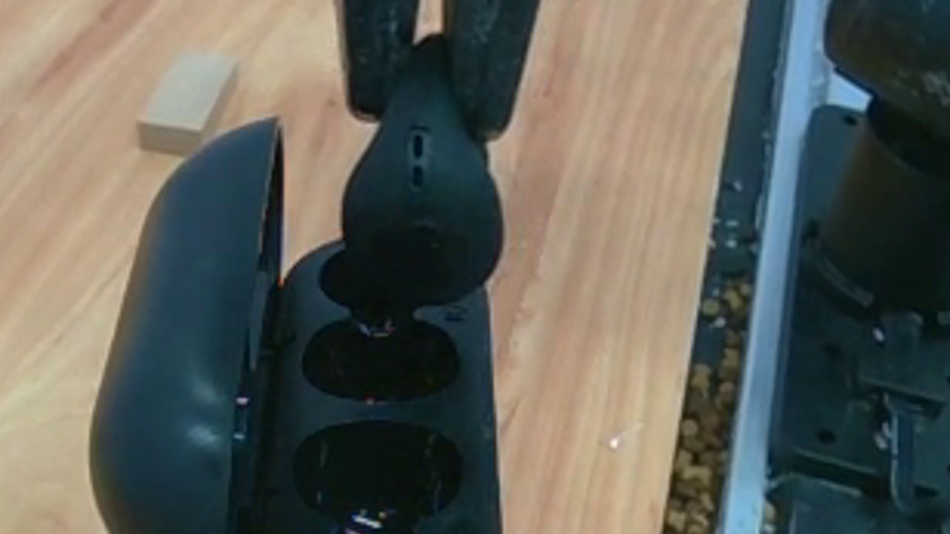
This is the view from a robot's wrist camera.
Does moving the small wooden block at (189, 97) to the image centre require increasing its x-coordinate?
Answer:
yes
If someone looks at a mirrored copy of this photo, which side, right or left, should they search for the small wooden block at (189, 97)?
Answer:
right
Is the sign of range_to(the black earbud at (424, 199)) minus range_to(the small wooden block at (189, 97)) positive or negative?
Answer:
negative
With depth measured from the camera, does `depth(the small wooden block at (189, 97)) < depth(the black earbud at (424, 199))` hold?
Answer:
no
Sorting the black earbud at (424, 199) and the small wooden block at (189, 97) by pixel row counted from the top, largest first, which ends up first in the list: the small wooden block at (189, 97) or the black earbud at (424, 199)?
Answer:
the black earbud
